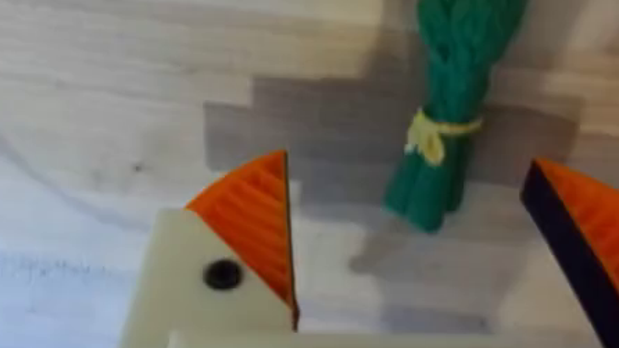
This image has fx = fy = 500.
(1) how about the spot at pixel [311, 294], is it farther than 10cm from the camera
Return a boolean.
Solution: true
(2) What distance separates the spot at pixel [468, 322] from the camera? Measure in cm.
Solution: The depth is 26.4cm.
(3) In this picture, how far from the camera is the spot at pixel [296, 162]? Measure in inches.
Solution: 8.6in.
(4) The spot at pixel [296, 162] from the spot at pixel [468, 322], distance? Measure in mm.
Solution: 126mm or so.
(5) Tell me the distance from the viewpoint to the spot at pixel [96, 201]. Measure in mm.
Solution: Depth: 238mm.
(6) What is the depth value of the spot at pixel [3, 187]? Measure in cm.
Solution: Looks like 23.7cm.
